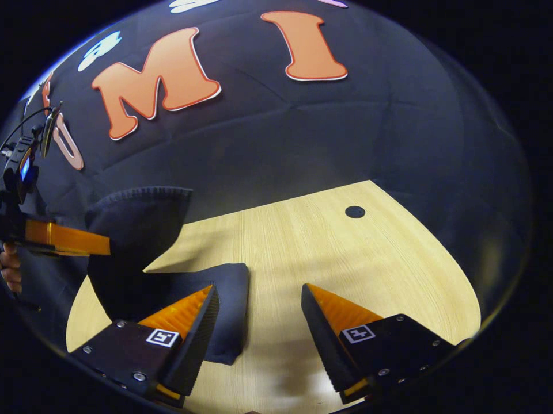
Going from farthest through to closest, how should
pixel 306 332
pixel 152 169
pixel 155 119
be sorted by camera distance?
1. pixel 152 169
2. pixel 155 119
3. pixel 306 332

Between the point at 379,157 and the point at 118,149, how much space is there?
73.4 centimetres

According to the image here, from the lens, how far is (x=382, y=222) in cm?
37.1

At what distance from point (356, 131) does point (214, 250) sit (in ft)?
1.56

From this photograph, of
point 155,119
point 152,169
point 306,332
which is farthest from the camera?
point 152,169

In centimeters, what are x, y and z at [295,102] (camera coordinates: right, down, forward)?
(4.7, -25.5, 33.9)

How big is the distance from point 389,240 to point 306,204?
0.24m

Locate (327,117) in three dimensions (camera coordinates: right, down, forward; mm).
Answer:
(122, -231, 365)

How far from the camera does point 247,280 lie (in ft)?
0.98

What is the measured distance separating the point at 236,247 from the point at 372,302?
31.0 centimetres

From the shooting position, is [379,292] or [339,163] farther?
[339,163]

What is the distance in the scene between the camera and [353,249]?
0.33 metres

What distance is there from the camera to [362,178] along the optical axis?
0.49 meters

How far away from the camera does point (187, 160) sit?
0.41m

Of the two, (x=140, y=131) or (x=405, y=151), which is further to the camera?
(x=405, y=151)

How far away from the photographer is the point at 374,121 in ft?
1.22

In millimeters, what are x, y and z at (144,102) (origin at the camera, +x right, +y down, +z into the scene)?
(-297, -289, 283)

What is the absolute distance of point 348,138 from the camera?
0.40 m

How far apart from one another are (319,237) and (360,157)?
10.61 inches

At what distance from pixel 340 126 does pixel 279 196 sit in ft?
0.88

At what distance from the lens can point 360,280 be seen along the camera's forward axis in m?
0.26

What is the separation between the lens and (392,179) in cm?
49.7

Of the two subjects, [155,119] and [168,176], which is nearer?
[155,119]
